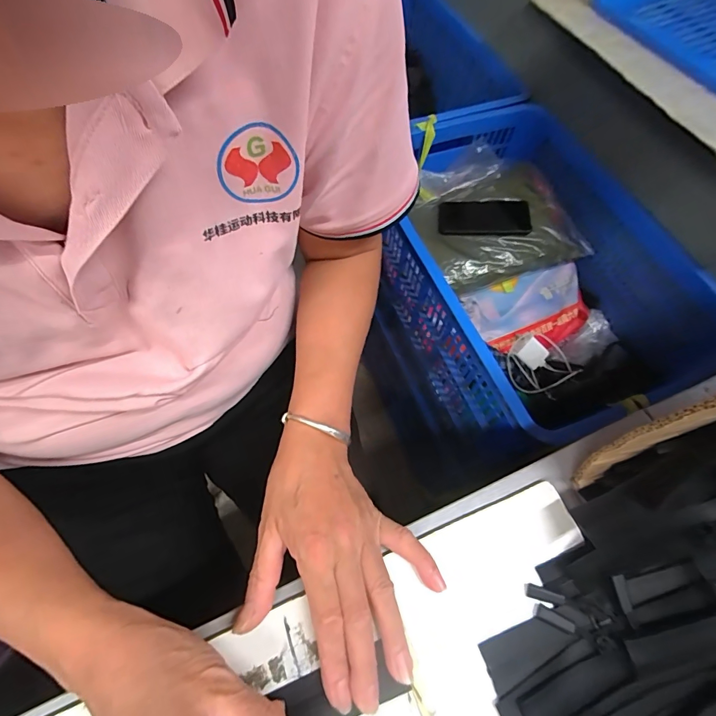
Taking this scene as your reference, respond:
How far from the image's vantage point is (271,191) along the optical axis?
0.24 meters

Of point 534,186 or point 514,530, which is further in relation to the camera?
point 534,186

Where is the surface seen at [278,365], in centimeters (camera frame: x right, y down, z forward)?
(-8.2, 0.8, 41.3)

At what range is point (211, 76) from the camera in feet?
0.62

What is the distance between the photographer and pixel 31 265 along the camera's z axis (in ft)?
0.65

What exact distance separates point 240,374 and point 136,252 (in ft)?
0.54

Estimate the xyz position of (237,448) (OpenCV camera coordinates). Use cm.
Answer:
(-13.3, 9.9, 43.7)

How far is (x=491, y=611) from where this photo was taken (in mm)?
276

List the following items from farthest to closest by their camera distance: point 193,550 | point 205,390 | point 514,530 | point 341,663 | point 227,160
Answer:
point 193,550, point 205,390, point 514,530, point 341,663, point 227,160

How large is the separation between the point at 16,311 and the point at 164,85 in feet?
0.48

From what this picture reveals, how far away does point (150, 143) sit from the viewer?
0.18 metres

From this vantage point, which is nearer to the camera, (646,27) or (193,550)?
(193,550)

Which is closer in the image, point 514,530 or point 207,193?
point 207,193

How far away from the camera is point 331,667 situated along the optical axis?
243mm

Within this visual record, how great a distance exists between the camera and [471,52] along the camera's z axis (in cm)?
88.5

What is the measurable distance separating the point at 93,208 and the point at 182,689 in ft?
0.79

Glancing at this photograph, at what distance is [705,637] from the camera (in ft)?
0.81

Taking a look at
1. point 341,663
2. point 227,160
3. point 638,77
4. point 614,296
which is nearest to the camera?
point 227,160

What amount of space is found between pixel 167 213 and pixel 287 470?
18.7 centimetres

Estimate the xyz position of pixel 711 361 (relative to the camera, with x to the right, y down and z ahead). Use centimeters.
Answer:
(56.2, 0.6, 63.2)

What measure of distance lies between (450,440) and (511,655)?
519 millimetres

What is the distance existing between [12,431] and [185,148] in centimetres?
25.7

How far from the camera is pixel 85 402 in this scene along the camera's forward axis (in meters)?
0.29
